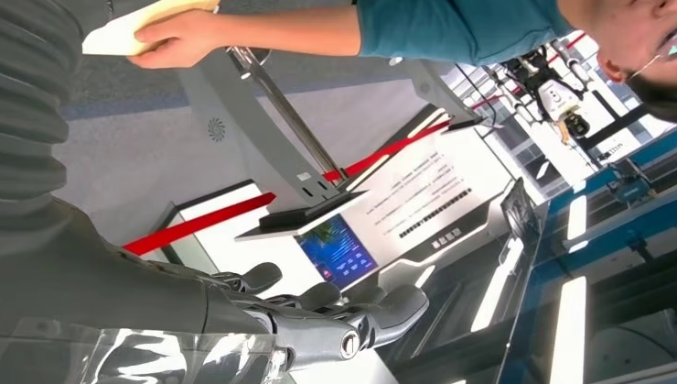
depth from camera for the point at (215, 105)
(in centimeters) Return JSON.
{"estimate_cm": 150.3}
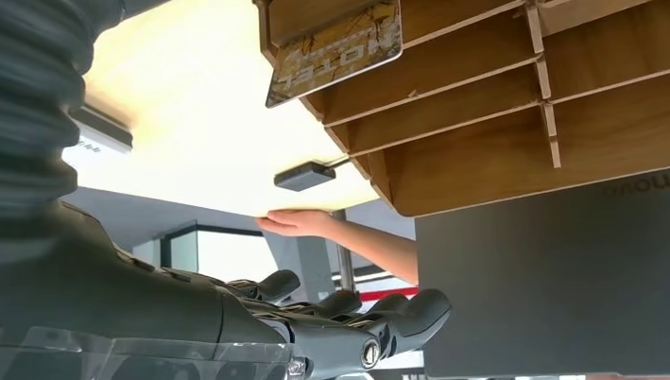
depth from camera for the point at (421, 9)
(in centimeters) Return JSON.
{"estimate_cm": 17.0}
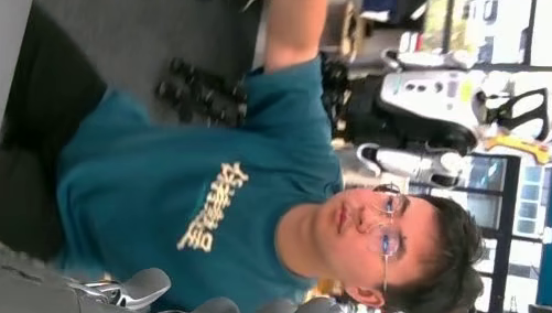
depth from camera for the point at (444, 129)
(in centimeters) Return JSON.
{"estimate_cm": 193.7}
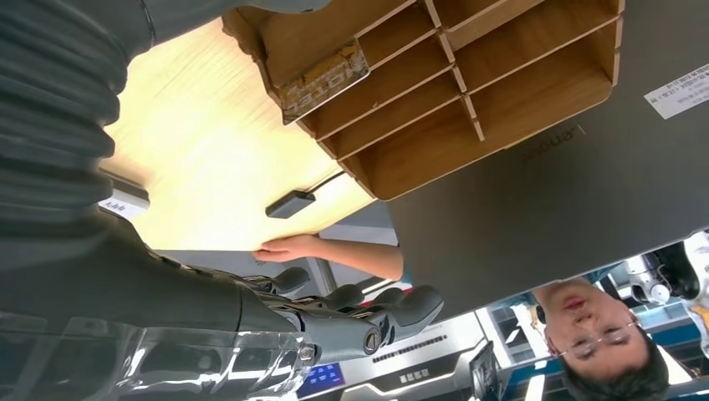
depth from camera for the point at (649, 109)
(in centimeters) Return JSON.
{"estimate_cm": 30.8}
